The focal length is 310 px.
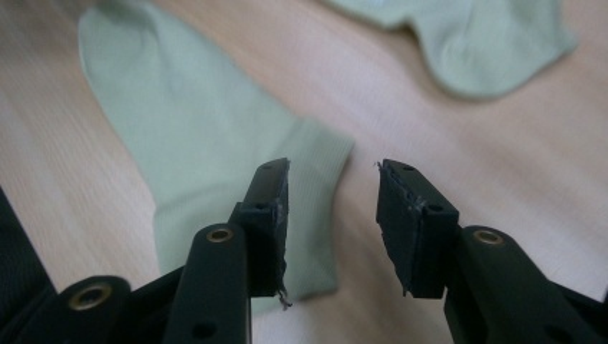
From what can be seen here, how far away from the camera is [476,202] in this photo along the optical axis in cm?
13.1

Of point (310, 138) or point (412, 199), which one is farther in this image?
point (310, 138)

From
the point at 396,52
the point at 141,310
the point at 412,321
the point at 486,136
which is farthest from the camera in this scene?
the point at 396,52

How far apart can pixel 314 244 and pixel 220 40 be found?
127mm

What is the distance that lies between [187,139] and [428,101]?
11.9 centimetres

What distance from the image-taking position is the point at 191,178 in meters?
0.145

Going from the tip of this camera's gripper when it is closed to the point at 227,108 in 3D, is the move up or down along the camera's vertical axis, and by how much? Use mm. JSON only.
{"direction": "up", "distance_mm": 38}

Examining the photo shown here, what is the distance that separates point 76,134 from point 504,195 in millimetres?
213

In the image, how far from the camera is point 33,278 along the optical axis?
0.475 feet

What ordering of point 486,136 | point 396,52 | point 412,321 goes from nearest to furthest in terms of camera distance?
point 412,321
point 486,136
point 396,52

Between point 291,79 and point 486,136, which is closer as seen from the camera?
point 486,136

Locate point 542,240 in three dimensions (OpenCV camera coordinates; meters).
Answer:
(0.095, 0.027, 0.123)

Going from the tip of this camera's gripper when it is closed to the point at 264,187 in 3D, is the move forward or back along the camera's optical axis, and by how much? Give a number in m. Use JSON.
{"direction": "back", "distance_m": 0.028}

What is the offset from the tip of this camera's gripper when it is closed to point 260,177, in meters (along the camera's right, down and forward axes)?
(-0.021, -0.005, -0.022)

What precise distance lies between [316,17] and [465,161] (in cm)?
11.1

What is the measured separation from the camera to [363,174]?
5.56 inches

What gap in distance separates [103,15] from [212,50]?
0.083 meters

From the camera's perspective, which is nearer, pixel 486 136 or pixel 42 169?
pixel 486 136

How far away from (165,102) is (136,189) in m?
0.047

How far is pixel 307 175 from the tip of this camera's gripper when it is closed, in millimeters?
32

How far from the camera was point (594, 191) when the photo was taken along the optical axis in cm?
12.7

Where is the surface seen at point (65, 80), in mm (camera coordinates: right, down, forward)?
(-140, -53, 182)

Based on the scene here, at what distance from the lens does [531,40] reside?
0.154 m

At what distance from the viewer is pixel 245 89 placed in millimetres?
164

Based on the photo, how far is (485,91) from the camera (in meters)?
0.147

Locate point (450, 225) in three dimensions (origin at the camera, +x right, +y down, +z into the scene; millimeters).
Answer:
(33, 12, 70)

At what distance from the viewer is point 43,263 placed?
145 mm
